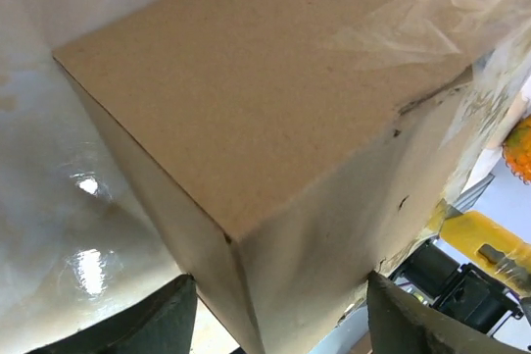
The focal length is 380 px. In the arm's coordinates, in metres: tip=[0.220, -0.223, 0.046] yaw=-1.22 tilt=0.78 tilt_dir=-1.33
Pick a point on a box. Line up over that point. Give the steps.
Box: at (254, 126)
Going straight down, the gripper lands at: (279, 283)
Error right in the image: about -0.016 m
Error up in the image: about 0.091 m
Image right, in the arm's axes = (cos(yaw), sin(yaw)) = (cos(-1.22), sin(-1.22)) = (0.344, -0.939)
Image up, in the arm's axes = (-sin(yaw), cos(yaw)) = (0.939, 0.344)
Move = error right * image right + error up * image up = -0.016 * (0.344, -0.939) + 0.091 * (0.939, 0.344) = (0.080, 0.046) m
New position = tip + move = (0.220, -0.223) + (0.080, 0.046) = (0.300, -0.177) m
Distance to move = sqrt(0.080^2 + 0.046^2) = 0.092 m
Lined up already (within 0.02 m)? 0.092 >= 0.02, so no
